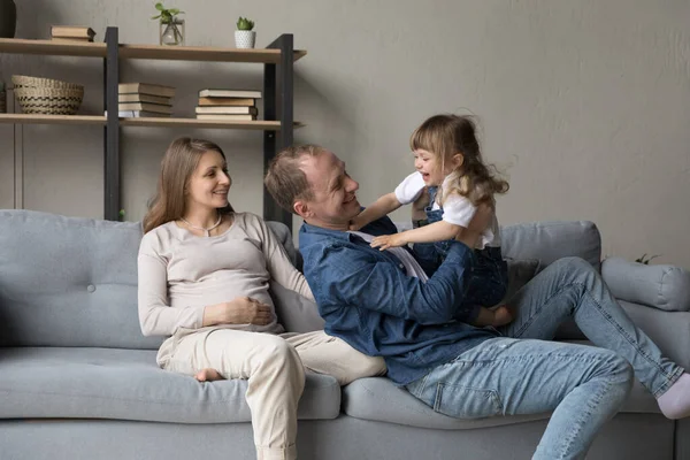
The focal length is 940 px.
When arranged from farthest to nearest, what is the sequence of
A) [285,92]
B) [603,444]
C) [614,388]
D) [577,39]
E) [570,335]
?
[577,39]
[285,92]
[570,335]
[603,444]
[614,388]

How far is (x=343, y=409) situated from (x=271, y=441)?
0.30 metres

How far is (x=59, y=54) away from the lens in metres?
4.29

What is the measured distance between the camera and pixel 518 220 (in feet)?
15.7

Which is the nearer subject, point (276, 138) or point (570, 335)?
point (570, 335)

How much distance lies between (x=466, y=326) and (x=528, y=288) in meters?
0.35

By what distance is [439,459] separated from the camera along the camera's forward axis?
2410 millimetres

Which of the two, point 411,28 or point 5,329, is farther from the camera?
point 411,28

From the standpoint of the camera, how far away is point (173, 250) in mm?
2709

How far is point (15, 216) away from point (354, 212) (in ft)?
3.65

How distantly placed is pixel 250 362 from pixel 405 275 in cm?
44

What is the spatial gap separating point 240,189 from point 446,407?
7.99ft

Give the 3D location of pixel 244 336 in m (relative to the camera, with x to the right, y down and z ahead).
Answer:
(-0.26, 0.27, 2.38)

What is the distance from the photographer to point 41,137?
14.3 ft

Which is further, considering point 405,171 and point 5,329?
point 405,171

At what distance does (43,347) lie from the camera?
277 cm

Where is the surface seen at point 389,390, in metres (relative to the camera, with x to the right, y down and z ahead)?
(0.11, 0.40, 2.36)

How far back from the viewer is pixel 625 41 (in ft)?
15.8

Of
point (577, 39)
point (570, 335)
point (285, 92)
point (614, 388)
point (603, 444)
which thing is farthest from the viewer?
point (577, 39)

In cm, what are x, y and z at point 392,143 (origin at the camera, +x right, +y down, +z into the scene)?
(24, -43, 466)

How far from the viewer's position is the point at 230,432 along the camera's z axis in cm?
234

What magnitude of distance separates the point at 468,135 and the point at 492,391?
0.76 m

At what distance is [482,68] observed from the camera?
15.5ft
